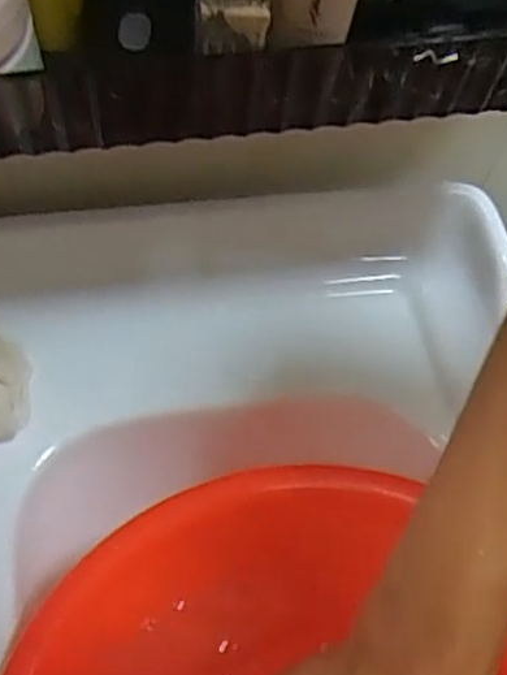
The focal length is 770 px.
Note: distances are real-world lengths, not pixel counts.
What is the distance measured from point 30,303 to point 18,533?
0.15 meters

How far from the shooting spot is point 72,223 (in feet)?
1.69

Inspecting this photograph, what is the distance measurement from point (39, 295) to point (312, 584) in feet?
0.85

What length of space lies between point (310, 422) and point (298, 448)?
20 millimetres

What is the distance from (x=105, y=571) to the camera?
1.368 ft

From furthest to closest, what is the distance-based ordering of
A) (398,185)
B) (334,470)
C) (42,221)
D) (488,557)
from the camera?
(398,185)
(42,221)
(334,470)
(488,557)

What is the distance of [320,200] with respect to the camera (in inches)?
21.89

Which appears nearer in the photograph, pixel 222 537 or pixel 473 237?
pixel 222 537

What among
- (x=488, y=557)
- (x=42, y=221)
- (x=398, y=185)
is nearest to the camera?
(x=488, y=557)

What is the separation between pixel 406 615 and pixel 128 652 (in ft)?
0.63

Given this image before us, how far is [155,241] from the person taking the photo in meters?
0.53

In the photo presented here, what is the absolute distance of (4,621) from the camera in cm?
45.4

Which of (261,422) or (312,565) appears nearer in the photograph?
(312,565)

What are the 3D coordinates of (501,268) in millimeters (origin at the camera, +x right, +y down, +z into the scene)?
(172, -47, 561)

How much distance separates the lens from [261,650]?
0.43 m

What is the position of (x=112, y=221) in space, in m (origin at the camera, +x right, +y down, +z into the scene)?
(-0.094, -0.076, 0.518)

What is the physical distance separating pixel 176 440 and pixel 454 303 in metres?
0.22

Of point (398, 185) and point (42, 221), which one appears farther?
point (398, 185)

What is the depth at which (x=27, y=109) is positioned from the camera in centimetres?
32.5

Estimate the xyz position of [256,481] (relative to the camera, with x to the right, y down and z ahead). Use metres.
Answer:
(0.002, 0.079, 0.418)

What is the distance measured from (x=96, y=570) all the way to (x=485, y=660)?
213 millimetres

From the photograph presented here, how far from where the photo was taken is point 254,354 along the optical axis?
20.71 inches

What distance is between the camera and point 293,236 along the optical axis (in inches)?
21.91
